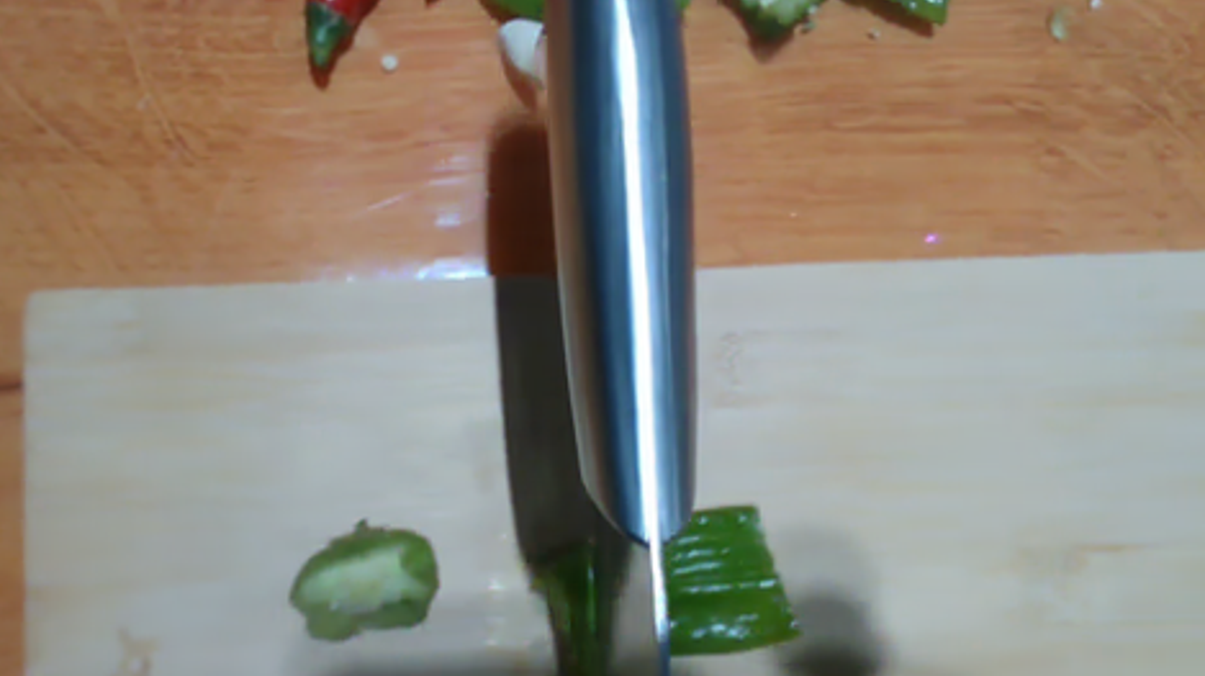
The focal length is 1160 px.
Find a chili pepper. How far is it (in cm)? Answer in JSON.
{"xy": [363, 587], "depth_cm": 28.7}
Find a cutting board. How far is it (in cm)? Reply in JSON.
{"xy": [975, 415], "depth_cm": 29.6}
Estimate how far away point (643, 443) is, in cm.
18.0
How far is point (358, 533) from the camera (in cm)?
28.8
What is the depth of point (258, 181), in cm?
31.1
